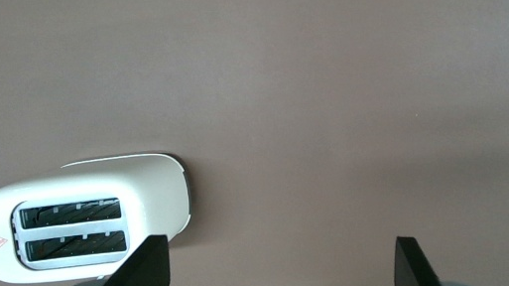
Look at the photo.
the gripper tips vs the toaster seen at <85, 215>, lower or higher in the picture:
lower
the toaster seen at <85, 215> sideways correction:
0.280 m to the left
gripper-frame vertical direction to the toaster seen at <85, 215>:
down
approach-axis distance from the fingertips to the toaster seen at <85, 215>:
0.330 m
